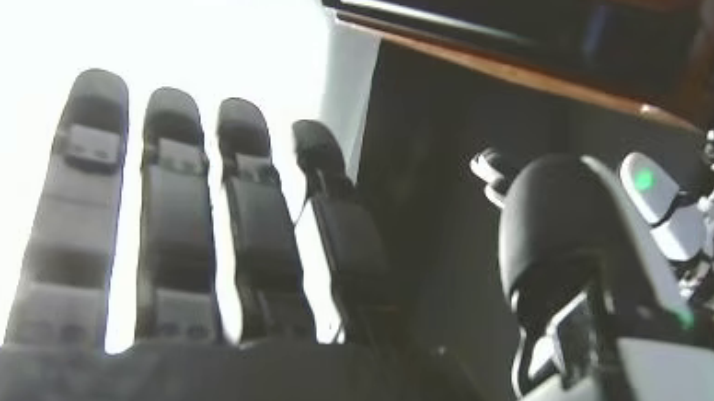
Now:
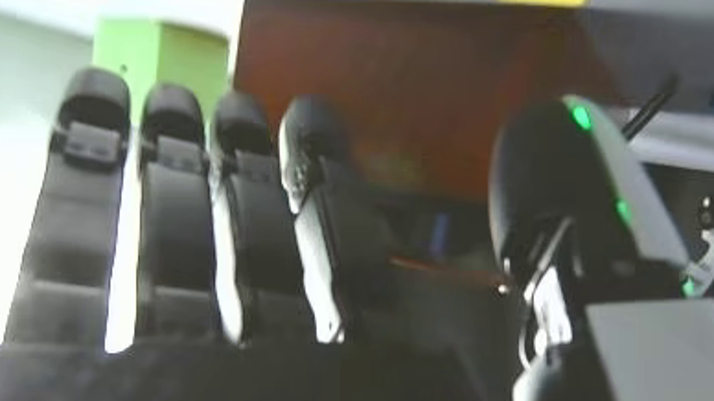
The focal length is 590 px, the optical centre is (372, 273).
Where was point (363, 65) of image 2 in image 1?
out of view
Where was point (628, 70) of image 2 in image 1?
out of view
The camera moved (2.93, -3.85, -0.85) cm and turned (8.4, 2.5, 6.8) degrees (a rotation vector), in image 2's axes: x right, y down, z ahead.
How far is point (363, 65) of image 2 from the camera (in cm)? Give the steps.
Match in image 1: out of view, so can't triangulate
Depth: about 20.6 cm
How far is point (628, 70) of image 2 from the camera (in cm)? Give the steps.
Match in image 1: out of view, so can't triangulate
Depth: about 24.0 cm
